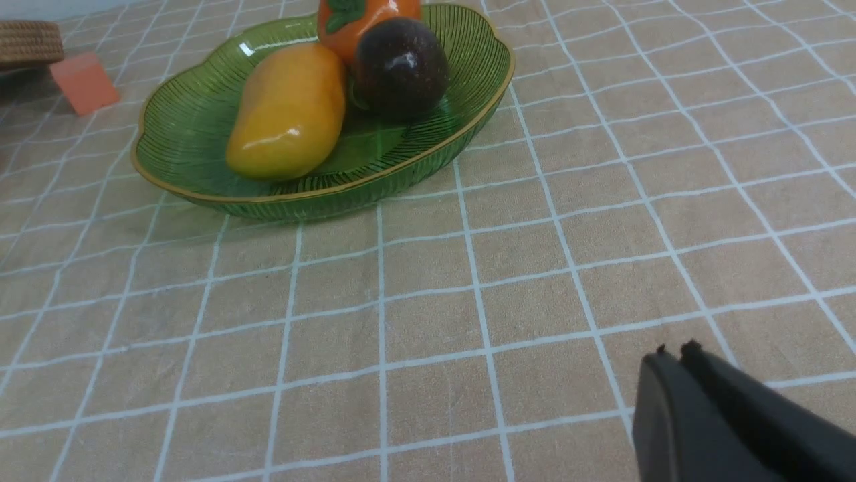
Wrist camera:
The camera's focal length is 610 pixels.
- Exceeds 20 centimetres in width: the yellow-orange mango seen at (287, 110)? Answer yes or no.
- No.
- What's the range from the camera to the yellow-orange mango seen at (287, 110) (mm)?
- About 360 millimetres.
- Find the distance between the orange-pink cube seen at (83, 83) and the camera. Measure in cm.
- About 50.4 centimetres.
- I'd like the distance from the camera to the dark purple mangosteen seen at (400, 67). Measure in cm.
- About 37.7 centimetres.
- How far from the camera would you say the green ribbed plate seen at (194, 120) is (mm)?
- About 443 millimetres.
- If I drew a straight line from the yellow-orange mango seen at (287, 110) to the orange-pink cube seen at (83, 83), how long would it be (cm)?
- About 25.6 centimetres.
